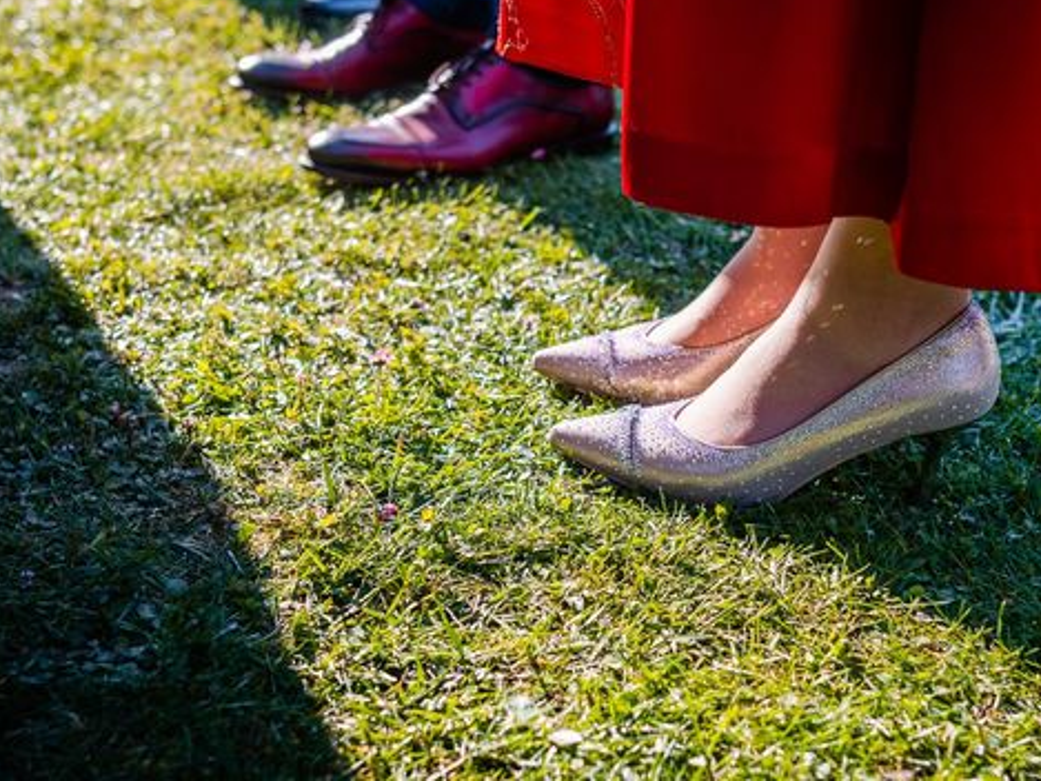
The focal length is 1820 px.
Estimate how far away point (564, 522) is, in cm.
101.8
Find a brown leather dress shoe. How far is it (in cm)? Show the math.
Location: (469, 125)
Edge pixels: (302, 163), (611, 94)
Size in pixels = √((611 − 302)² + (163 − 94)²) = 317 px
Physical size ≈ 25.3 cm
Distance from the camera = focal length × physical size ÷ size in pixels = 1820 × 25.3 ÷ 317 = 145.3 cm
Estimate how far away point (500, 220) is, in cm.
137.6
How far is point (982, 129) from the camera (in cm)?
88.9
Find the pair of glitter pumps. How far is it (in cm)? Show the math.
Location: (782, 460)
Edge pixels: (551, 433), (995, 398)
Size in pixels = √((995 − 551)² + (433 − 398)²) = 445 px
Physical size ≈ 25.0 cm
Distance from the camera = focal length × physical size ÷ size in pixels = 1820 × 25.0 ÷ 445 = 102.2 cm
